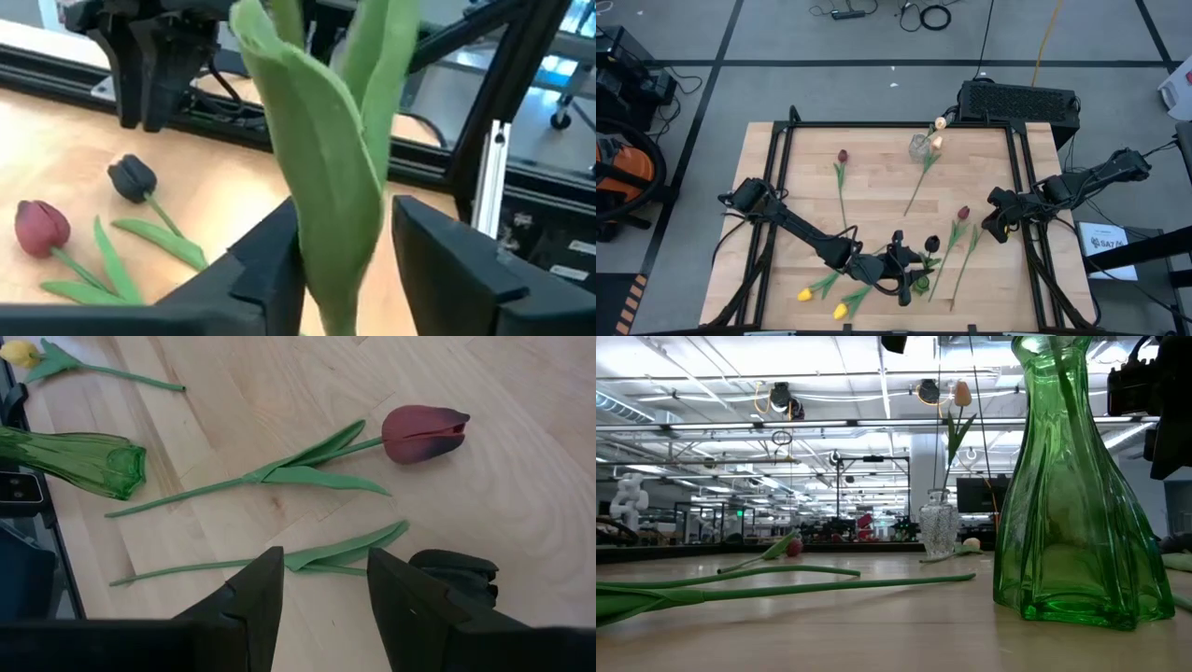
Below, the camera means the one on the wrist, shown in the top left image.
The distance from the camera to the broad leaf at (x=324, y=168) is 7.8 cm.
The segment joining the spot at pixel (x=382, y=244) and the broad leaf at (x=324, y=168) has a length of 38.2 cm.
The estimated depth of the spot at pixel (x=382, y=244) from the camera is 44.2 cm.
